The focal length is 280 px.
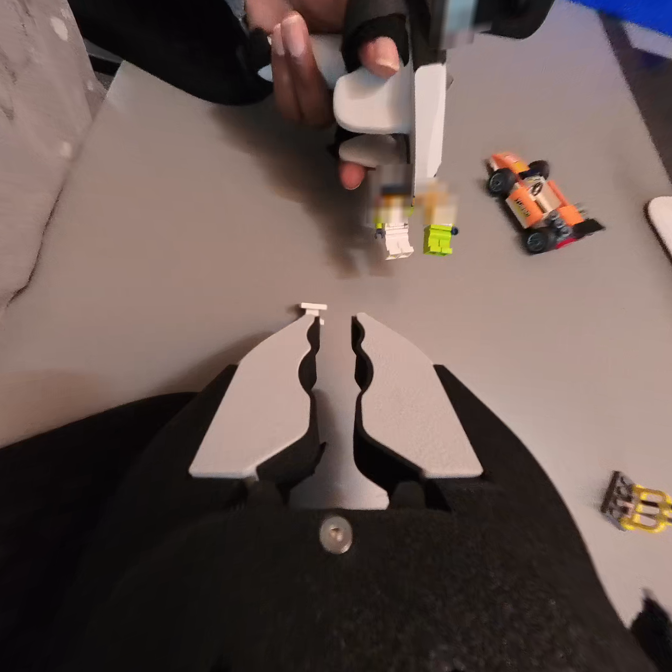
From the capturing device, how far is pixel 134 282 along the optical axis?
6.91 inches

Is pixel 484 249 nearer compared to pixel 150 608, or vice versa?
pixel 150 608

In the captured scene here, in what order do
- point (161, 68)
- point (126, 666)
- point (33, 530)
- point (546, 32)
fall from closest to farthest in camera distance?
point (126, 666), point (33, 530), point (161, 68), point (546, 32)

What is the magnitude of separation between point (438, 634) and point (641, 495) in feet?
0.777

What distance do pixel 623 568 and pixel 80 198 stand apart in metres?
0.418

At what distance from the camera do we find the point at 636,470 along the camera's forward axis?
196 mm

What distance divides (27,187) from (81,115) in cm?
7.4

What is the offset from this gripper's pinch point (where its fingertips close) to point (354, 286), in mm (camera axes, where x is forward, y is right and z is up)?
(58, 13, 27)

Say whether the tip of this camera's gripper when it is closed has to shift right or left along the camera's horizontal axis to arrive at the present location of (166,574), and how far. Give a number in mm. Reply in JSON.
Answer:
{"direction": "left", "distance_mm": 27}

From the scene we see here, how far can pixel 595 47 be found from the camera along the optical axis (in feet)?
1.276

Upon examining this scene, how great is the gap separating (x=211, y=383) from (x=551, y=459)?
21.8 cm

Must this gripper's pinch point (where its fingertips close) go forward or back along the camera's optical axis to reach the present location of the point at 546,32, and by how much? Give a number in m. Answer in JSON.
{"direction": "forward", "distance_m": 0.232}

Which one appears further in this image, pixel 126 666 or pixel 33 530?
pixel 33 530

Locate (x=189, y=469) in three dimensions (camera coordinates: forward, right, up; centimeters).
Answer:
(6.4, -3.3, -3.0)

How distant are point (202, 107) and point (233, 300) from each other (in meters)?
0.175

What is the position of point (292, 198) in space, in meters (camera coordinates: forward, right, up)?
(0.217, -0.034, 0.106)

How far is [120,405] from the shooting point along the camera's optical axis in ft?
0.470

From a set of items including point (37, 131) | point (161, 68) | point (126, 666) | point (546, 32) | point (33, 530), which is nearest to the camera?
point (126, 666)

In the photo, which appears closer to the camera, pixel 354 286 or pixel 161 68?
pixel 354 286

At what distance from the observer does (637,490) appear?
18.3cm

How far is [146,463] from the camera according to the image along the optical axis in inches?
2.55

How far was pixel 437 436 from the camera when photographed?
71 mm

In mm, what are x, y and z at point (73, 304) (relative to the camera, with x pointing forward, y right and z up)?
(165, -153, 19)

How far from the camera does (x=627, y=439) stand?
20.2 centimetres

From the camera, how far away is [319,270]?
0.202 m

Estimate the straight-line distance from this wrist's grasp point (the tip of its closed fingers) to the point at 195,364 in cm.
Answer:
9.0

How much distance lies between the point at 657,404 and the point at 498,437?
0.254 meters
